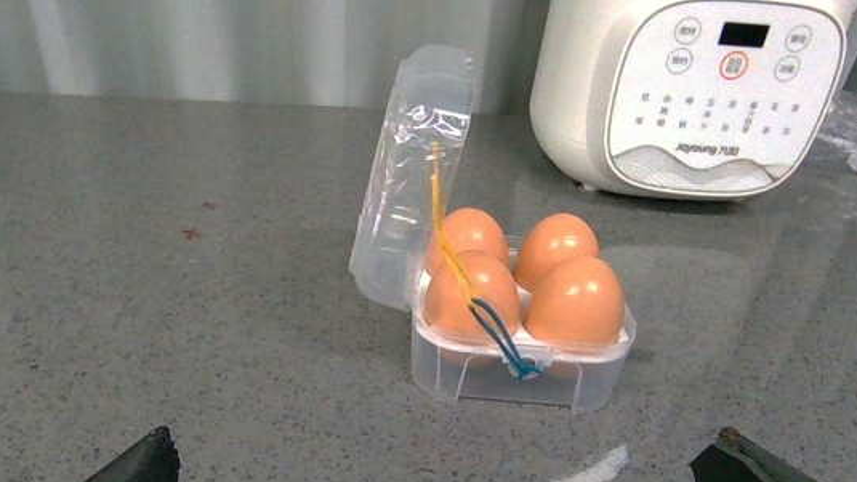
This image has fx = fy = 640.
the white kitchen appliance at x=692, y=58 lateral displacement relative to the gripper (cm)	19.8 to the right
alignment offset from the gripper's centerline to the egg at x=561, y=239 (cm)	7.8 to the right; 5.1 down
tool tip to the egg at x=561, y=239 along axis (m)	0.204
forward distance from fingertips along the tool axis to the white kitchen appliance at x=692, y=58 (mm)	369
